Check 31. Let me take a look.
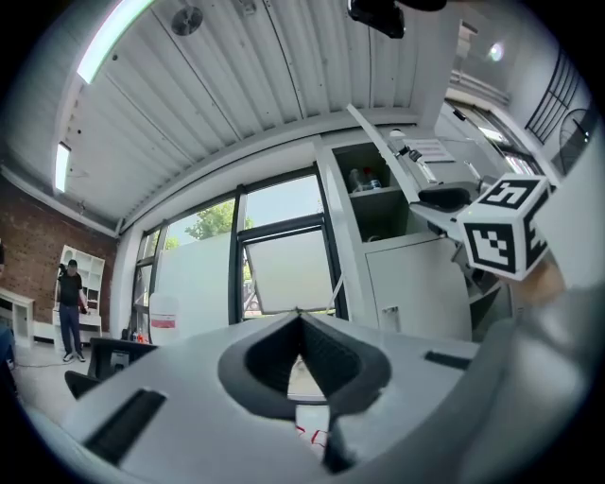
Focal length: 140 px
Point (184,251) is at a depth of 1598 millimeters.
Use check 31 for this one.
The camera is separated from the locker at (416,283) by 300 millimeters.
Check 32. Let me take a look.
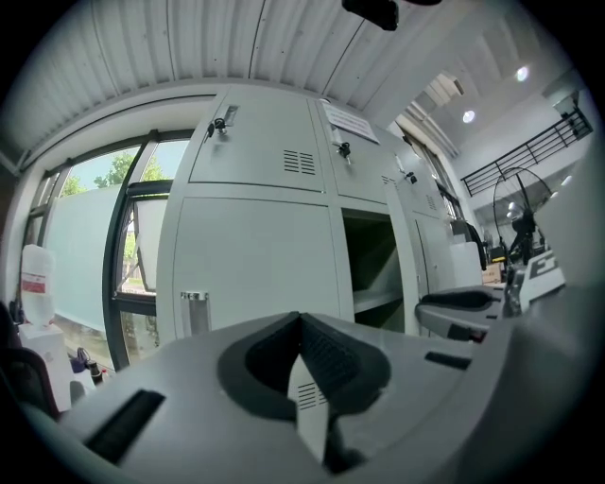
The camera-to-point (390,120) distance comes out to 1077 millimeters.
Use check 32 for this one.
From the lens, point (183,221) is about 181 millimeters away.
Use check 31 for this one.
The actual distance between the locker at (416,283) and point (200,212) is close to 2319 millimeters.
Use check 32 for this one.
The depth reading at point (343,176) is 309 millimeters.
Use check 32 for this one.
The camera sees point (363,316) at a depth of 543 millimeters.
